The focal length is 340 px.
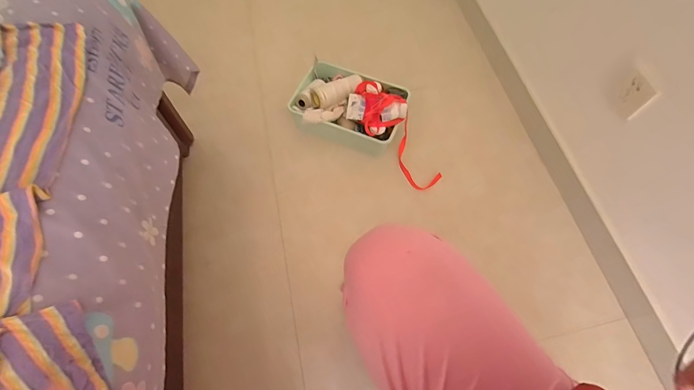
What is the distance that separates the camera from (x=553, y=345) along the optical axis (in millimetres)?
793

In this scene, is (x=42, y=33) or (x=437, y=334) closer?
(x=437, y=334)

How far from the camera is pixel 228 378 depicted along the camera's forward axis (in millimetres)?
756

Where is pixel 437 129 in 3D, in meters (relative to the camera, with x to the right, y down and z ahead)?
(0.288, -0.209, 1.068)

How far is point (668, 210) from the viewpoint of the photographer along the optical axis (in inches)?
26.08

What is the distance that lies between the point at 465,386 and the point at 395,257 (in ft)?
0.483

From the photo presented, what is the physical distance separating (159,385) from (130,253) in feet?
0.596

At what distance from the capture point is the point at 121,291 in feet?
1.358

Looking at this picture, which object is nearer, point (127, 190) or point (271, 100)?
point (127, 190)

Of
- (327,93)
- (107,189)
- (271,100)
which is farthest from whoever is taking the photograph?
(271,100)

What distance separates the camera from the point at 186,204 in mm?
898

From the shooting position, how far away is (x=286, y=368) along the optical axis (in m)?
0.792

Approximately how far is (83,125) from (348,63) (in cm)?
87.9

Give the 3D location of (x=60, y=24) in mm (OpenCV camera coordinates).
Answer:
(-397, -236, 465)

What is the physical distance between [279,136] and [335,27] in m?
0.493

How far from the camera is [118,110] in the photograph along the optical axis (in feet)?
1.582

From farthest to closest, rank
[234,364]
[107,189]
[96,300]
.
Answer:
1. [234,364]
2. [107,189]
3. [96,300]

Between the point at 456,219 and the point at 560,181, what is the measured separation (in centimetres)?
32.4

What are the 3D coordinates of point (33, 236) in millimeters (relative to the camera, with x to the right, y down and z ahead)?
(-339, 44, 363)

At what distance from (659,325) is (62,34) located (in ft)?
4.081

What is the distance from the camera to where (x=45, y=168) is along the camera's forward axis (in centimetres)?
38.7

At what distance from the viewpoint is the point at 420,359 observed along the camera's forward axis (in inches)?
13.25

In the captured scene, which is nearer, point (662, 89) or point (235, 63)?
point (662, 89)
